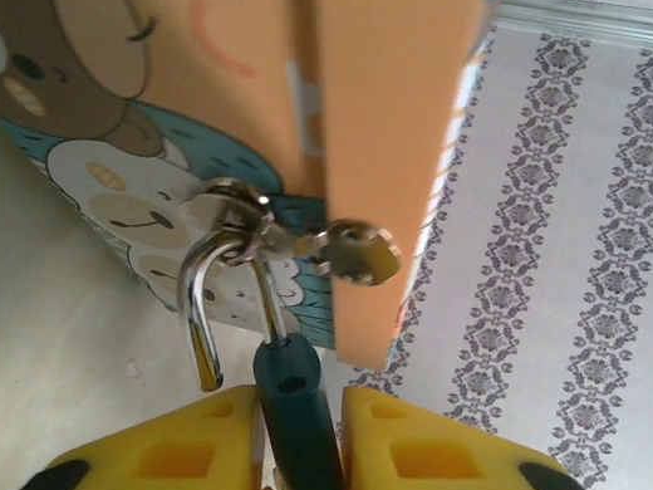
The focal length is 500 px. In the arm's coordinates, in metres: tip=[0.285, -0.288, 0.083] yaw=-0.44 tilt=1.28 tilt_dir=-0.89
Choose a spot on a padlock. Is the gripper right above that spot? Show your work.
Padlock: at (294, 400)
Spot straight below the gripper: (4, 310)
Offset right in the picture ≈ -0.004 m
Offset up in the picture ≈ 0.018 m, ignoring height (the point only appears below the landing spot because of the viewpoint)
Picture right, in the arm's axes = (cos(yaw), sin(yaw)) = (cos(-0.44), sin(-0.44)) = (0.905, -0.426)
Picture up, in the arm's axes = (-sin(yaw), cos(yaw)) = (0.426, 0.905)
Move = offset right × picture right + offset up × picture up = -0.004 × (0.905, -0.426) + 0.018 × (0.426, 0.905) = (0.004, 0.018) m
Target = tip + move = (0.285, -0.288) + (0.004, 0.018) = (0.289, -0.270) m
Length of the move = √(0.004² + 0.018²) = 0.018 m
Lined up (within 0.02 m)? 0.018 < 0.02, so yes
